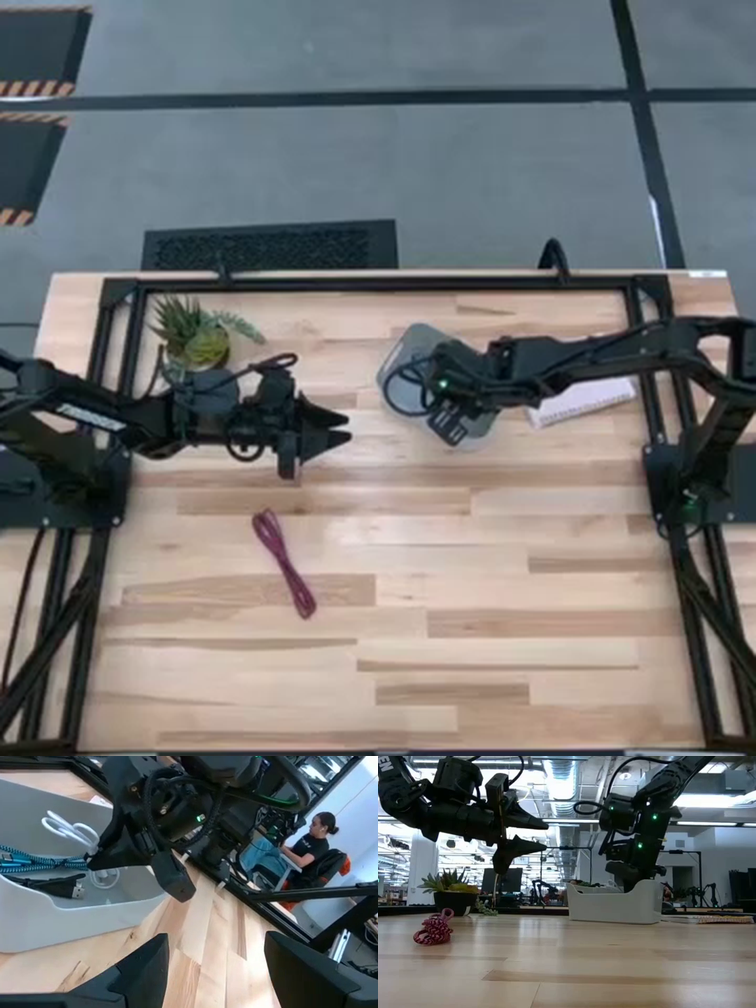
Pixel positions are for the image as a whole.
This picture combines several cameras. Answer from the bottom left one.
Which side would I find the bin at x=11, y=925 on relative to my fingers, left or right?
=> Left.
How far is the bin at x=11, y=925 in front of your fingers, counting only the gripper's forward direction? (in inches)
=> 2.6 inches.
